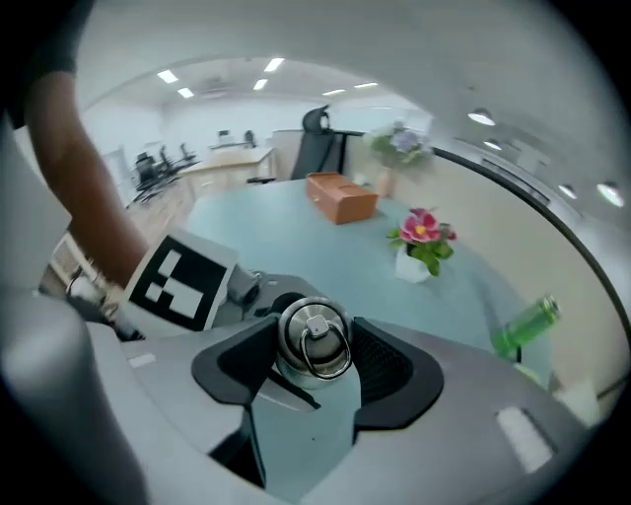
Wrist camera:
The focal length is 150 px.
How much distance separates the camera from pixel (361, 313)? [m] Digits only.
0.237
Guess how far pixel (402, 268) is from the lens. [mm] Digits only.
279
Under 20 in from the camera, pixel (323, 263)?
yes
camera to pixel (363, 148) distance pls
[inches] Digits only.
26.9
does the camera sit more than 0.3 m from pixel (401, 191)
yes
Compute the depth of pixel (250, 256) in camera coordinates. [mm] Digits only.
314
